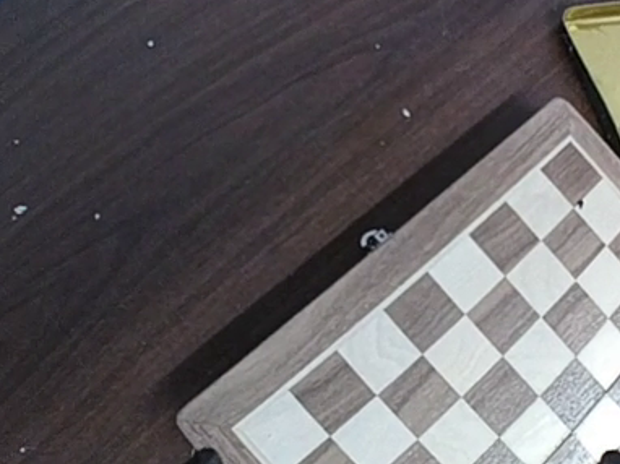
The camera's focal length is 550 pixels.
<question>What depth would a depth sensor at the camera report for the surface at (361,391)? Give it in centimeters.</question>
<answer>It's 25.7 centimeters away.</answer>
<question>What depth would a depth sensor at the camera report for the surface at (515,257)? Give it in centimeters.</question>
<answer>It's 27.7 centimeters away.</answer>
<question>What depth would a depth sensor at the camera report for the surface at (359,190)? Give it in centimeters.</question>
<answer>It's 31.9 centimeters away.</answer>
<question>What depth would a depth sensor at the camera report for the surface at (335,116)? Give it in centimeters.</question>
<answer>It's 33.3 centimeters away.</answer>
